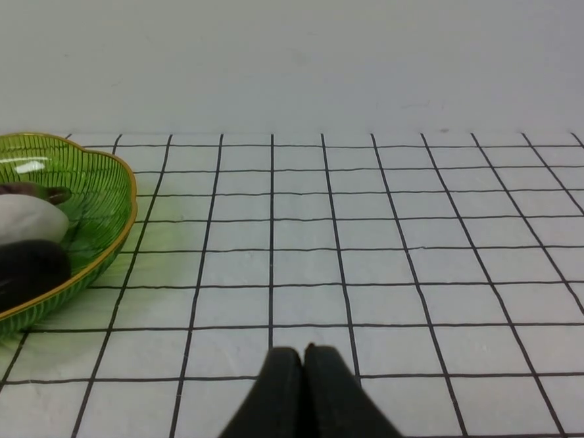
Operator: Tell me the distance from the viewpoint to the spot at pixel (146, 175). Reply in plain English.
Robot: Somewhere near 566 mm.
Operator: How long would a straight line from the spot at pixel (171, 29) to the spot at pixel (525, 258) be? Reply in plain English.
Robot: They're about 384 mm apart.
Operator: Which of the spot at pixel (290, 110) and the spot at pixel (554, 329) is at the greater distance from the camera? Reply in plain English.
Robot: I'd go with the spot at pixel (290, 110).
Operator: Who is nearer to the camera, the spot at pixel (525, 258) or the spot at pixel (171, 29)? Reply in plain English.
Robot: The spot at pixel (525, 258) is closest.
Operator: Give me the depth of the spot at pixel (200, 273). Reply in plain English.
Robot: 441 mm, roughly.
Operator: How far does the camera sit from the spot at pixel (539, 313)? Reply in plain English.
Robot: Roughly 411 mm.
